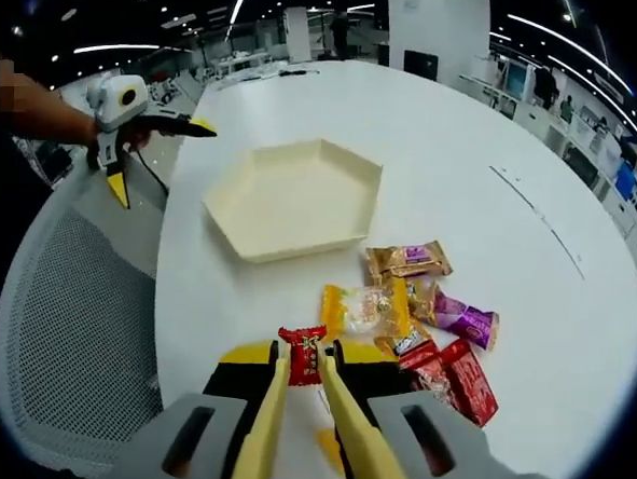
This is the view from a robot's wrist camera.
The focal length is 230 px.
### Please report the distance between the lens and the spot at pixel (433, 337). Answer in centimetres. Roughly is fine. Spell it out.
seventeen centimetres

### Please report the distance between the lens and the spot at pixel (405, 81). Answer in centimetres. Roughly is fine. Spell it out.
eighty-two centimetres

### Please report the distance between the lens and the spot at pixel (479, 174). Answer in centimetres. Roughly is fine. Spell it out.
thirty-two centimetres

